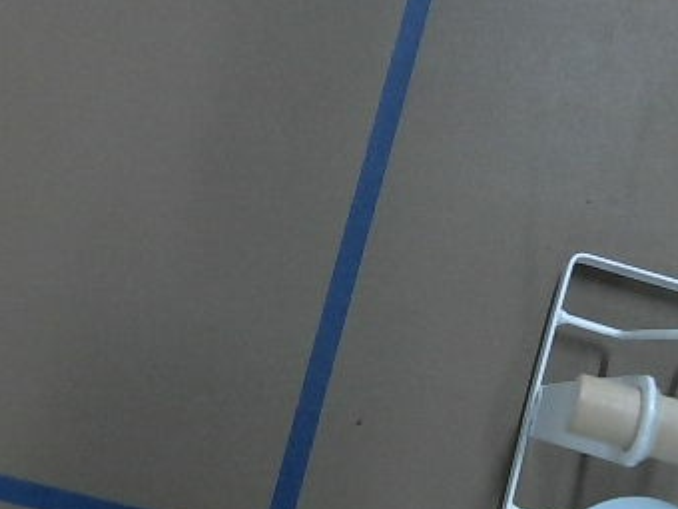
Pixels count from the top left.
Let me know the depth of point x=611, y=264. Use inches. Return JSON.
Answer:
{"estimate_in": 14.0}
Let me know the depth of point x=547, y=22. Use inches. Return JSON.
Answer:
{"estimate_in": 15.2}
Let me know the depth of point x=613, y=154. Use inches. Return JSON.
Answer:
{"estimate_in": 14.7}
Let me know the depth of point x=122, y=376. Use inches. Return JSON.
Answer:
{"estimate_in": 14.7}
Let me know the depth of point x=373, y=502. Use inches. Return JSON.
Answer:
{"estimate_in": 14.1}
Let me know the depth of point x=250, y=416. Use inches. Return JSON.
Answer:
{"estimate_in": 14.5}
